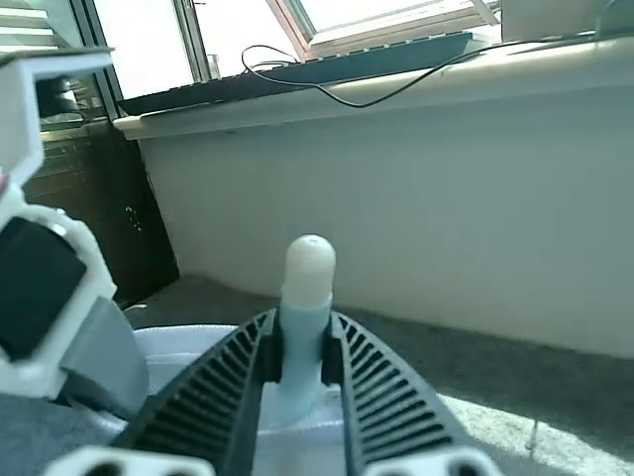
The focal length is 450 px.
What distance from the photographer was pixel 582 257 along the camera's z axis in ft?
1.261

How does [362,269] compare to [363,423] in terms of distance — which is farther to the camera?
[362,269]

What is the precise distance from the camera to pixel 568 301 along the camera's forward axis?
407mm

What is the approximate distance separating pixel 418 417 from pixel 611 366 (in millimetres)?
390

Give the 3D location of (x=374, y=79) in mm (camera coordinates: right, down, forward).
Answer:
(40, -139, 392)

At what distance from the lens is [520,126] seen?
368 mm

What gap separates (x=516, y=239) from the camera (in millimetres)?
411

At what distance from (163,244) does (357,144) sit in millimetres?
441

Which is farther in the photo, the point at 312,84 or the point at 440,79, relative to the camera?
the point at 312,84

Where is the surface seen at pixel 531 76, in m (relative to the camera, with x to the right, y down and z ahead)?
(0.148, -0.119, 0.329)

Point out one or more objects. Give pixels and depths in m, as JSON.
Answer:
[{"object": "marker", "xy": [308, 283], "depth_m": 0.113}]

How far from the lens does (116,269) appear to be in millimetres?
702

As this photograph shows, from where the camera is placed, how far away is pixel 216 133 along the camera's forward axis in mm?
576

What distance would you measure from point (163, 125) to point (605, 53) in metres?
0.495

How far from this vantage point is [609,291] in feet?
1.255

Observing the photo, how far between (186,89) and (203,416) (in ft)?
1.661

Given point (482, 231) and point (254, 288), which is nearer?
point (482, 231)

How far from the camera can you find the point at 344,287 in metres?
0.559
